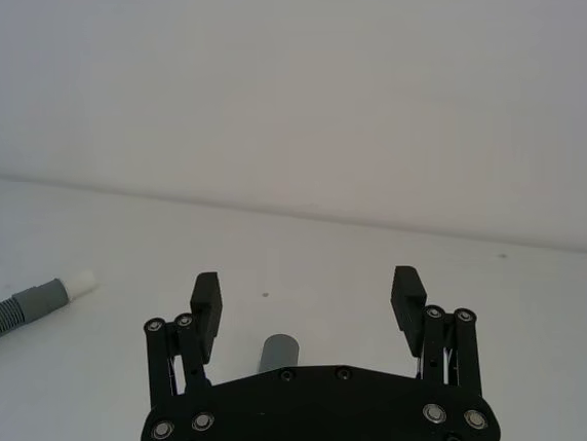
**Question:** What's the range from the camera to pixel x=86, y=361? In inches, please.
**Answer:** 12.0 in.

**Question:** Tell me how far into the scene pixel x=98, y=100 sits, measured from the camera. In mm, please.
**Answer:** 491 mm.

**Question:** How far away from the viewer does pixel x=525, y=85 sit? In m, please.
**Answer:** 0.383 m.

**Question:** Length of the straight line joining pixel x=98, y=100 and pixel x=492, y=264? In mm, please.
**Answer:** 489 mm.

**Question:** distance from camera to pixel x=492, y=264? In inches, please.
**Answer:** 16.3 in.

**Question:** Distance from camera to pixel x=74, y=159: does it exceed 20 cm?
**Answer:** Yes.

